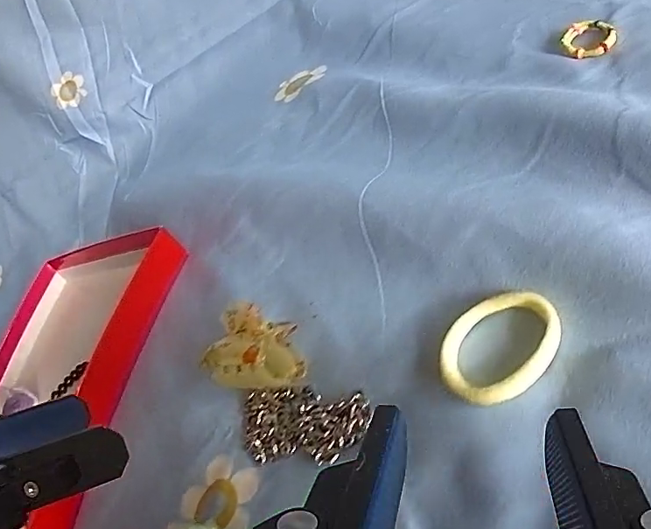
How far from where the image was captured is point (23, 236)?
66.6 centimetres

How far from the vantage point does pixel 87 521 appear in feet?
0.811

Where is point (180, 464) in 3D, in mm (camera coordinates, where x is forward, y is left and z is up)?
(231, 71, -89)

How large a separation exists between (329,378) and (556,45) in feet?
0.670

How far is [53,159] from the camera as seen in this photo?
0.604 meters

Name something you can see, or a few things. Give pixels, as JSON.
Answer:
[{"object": "small ring", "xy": [588, 38]}, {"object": "yellow hair tie", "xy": [500, 346]}]

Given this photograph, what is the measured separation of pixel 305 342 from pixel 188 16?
1.364 ft

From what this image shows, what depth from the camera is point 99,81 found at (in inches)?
21.51

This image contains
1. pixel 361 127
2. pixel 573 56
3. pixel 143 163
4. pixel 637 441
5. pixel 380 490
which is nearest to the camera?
pixel 380 490

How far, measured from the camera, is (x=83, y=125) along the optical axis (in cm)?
55.9

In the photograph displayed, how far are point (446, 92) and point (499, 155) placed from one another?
68 millimetres

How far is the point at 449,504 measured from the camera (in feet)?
0.461

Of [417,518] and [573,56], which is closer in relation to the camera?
[417,518]

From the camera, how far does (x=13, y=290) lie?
0.629 m

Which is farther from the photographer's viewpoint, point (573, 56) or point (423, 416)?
point (573, 56)

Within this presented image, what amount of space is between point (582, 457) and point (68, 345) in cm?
40.2

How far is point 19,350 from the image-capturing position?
0.437m

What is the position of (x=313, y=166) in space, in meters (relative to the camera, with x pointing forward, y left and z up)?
(0.293, 0.008, 0.053)
